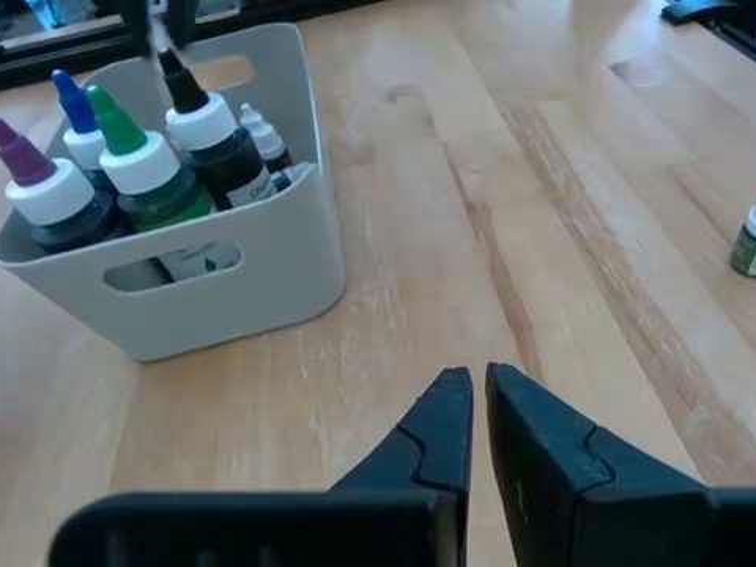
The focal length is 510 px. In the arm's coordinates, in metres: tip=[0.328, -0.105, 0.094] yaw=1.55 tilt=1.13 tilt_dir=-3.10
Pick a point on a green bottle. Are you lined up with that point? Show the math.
Green bottle: pixel (164, 199)
Spot straight below the gripper: (490, 545)
Offset right in the image ≈ -0.124 m
Offset up in the image ≈ 0.114 m
Image right, in the arm's axes = (cos(yaw), sin(yaw)) = (cos(1.55), sin(1.55)) = (0.021, 1.000)
Image up, in the arm's axes = (-sin(yaw), cos(yaw)) = (-1.000, 0.021)
Move = offset right × image right + offset up × image up = -0.124 × (0.021, 1.000) + 0.114 × (-1.000, 0.021) = (-0.117, -0.122) m
Goal = tip + move = (0.328, -0.105) + (-0.117, -0.122) = (0.211, -0.227) m
Length of the move = √((-0.117)² + (-0.122)²) = 0.169 m
Lined up (within 0.02 m)? 0.169 ≥ 0.02, so no
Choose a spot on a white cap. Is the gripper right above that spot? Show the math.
White cap: pixel (55, 197)
Spot straight below the gripper: (490, 545)
Offset right in the image ≈ -0.160 m
Offset up in the image ≈ 0.105 m
Image right, in the arm's axes = (cos(yaw), sin(yaw)) = (cos(1.55), sin(1.55)) = (0.021, 1.000)
Image up, in the arm's axes = (-sin(yaw), cos(yaw)) = (-1.000, 0.021)
Move = offset right × image right + offset up × image up = -0.160 × (0.021, 1.000) + 0.105 × (-1.000, 0.021) = (-0.108, -0.158) m
Goal = tip + move = (0.328, -0.105) + (-0.108, -0.158) = (0.220, -0.263) m
Length of the move = √((-0.108)² + (-0.158)²) = 0.191 m
Lined up (within 0.02 m)? 0.191 ≥ 0.02, so no
